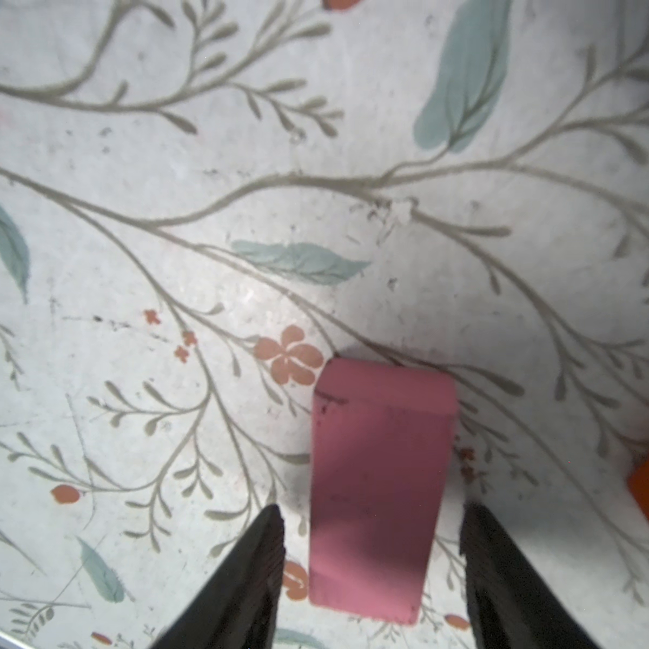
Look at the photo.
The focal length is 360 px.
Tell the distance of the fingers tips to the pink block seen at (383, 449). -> Looks like 0.035 m.
